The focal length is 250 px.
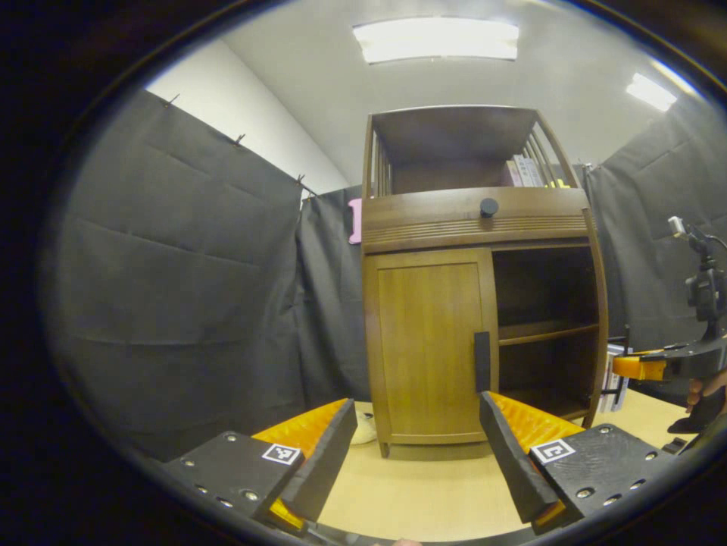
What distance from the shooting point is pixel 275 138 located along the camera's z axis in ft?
6.29

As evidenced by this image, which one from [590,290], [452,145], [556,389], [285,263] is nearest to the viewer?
[590,290]

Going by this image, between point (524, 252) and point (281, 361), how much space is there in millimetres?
1337

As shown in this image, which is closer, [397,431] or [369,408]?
[397,431]

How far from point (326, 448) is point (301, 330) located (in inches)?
58.03

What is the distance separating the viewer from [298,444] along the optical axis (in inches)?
3.57

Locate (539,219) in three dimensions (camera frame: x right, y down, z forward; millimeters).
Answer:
(426, -156, 470)

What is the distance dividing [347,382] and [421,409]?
0.99 metres

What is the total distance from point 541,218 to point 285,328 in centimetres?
141.4

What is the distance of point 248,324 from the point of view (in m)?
1.16

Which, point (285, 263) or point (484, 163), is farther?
point (285, 263)

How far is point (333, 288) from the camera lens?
1560 mm

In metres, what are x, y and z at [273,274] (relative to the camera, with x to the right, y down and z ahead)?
(-0.564, 0.012, 1.432)

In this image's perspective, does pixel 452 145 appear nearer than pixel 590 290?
No

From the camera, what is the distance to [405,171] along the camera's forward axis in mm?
1052

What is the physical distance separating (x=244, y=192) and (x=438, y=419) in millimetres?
1544

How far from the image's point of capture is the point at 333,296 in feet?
5.05

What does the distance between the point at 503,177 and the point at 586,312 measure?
72.0 centimetres

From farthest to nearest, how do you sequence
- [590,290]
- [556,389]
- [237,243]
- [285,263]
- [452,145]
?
[285,263], [237,243], [452,145], [556,389], [590,290]

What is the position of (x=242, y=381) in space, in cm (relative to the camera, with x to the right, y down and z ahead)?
(-63.1, 59.0, 99.6)

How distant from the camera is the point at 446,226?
0.55 m

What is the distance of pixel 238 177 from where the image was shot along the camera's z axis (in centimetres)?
123.8

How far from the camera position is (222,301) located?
1.05m
